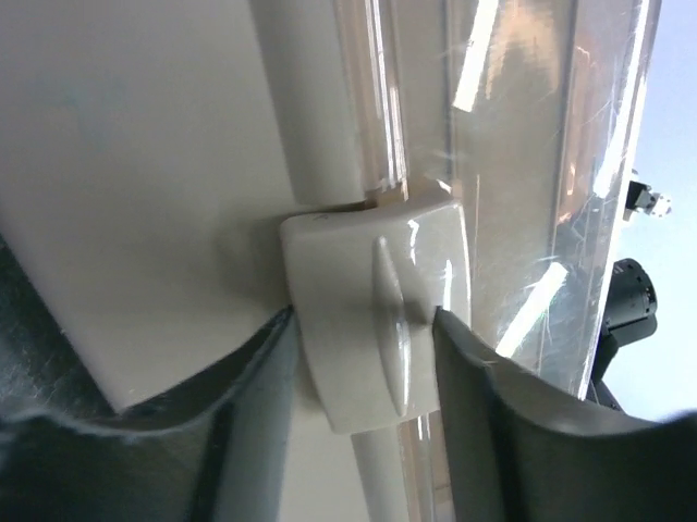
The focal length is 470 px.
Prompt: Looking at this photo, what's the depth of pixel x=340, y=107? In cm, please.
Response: About 12.6 cm.

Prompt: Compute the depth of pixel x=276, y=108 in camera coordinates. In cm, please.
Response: Somewhere near 12.6 cm.

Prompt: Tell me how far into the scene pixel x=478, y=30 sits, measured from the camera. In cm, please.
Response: It's about 13.0 cm away.

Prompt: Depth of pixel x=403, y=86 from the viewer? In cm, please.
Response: Looks like 13.1 cm.

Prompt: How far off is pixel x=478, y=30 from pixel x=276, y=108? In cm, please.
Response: Somewhere around 6.1 cm.

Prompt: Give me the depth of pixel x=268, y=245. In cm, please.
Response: The depth is 14.2 cm.

